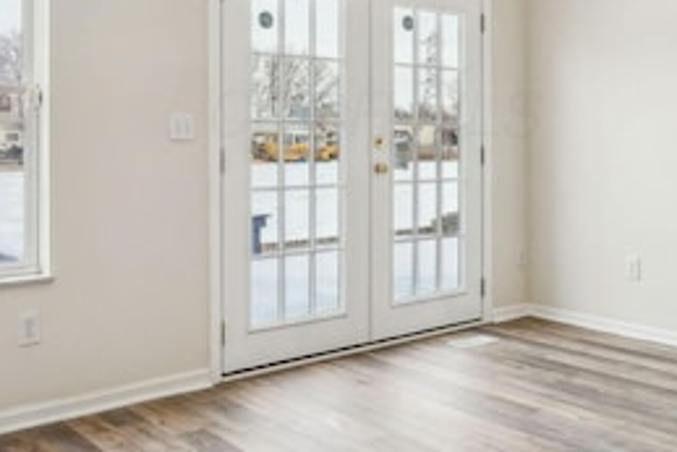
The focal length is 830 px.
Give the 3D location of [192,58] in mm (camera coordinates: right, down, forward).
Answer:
(-674, -780, 3789)

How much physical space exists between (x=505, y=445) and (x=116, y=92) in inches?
84.5

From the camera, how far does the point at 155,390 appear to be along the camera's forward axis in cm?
386

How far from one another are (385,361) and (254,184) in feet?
3.76

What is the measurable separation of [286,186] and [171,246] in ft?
2.21

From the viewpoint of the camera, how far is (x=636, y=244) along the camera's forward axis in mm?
4729

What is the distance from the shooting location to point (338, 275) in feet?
14.6

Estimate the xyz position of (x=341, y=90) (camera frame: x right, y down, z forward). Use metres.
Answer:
(0.02, -0.73, 4.33)

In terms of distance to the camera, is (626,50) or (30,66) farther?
(626,50)

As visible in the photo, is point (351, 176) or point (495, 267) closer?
point (351, 176)

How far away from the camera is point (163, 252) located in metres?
3.81

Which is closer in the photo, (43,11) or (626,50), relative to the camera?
(43,11)

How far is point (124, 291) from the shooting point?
3.72m

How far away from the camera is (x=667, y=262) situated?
4.58 m

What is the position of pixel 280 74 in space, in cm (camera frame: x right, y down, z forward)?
(-28, -77, 410)

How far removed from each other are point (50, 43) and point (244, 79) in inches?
36.5

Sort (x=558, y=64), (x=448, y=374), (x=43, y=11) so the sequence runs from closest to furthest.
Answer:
(x=43, y=11) → (x=448, y=374) → (x=558, y=64)

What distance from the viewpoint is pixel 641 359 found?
4343mm

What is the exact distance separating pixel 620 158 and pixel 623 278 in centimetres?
70

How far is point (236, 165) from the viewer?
13.1 ft

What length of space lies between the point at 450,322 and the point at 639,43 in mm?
1967

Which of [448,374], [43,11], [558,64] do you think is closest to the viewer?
[43,11]

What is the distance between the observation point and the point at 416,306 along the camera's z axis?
15.8 feet
